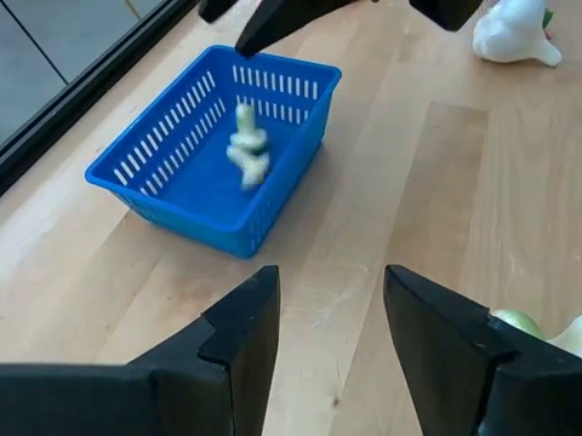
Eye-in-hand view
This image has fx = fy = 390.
**How much approach distance remains between the fingertips and the blue basket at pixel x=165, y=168? I need it in mm. Format: JSON**
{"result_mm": 189}

**How far must I translate sideways so my jaws align with the blue basket? I need it in mm. Format: JSON Positive means left.**
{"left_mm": 108}

